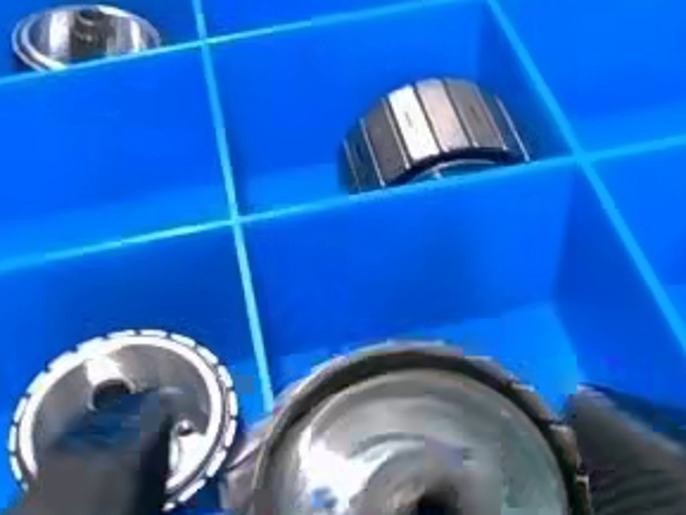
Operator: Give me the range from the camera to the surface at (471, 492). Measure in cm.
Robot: I'd estimate 10.1 cm.
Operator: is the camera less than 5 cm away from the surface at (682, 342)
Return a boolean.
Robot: false
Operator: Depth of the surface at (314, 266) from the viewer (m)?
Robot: The camera is 0.145 m from the surface at (314, 266).
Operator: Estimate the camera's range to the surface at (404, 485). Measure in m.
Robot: It's about 0.101 m away.
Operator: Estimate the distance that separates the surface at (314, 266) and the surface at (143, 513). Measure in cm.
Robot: Roughly 7.1 cm in a straight line.
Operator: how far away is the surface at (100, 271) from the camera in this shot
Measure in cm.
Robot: It's about 13.5 cm away.
